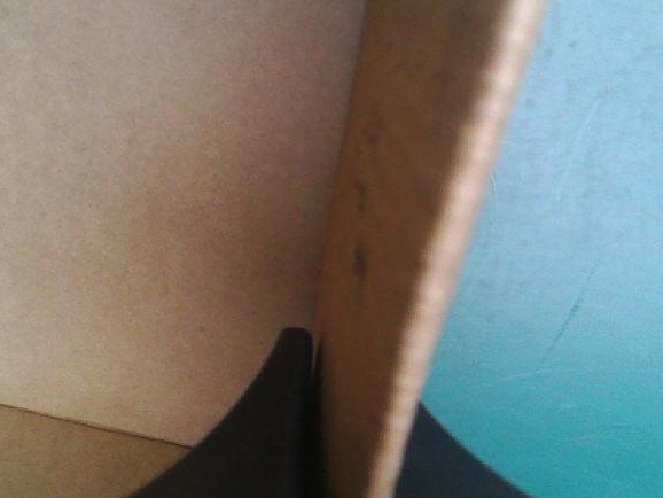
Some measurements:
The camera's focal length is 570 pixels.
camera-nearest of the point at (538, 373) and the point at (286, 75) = point at (286, 75)
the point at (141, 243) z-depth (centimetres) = 17.9
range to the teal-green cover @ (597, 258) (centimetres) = 18.2
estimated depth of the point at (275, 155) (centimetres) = 17.1
